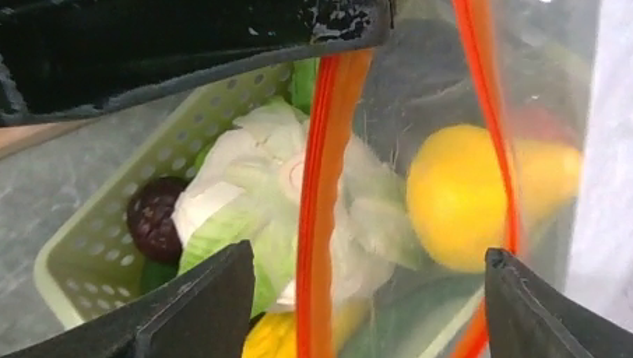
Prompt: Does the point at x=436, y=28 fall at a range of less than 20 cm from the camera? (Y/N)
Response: N.

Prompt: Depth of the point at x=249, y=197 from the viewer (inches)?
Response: ~11.7 in.

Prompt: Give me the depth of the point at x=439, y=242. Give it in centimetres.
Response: ~28.0 cm.

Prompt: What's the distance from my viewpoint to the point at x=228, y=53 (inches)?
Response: ~5.4 in.

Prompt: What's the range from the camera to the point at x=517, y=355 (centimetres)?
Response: ~10.4 cm.

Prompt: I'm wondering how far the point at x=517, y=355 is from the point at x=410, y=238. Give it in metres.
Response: ~0.206 m.

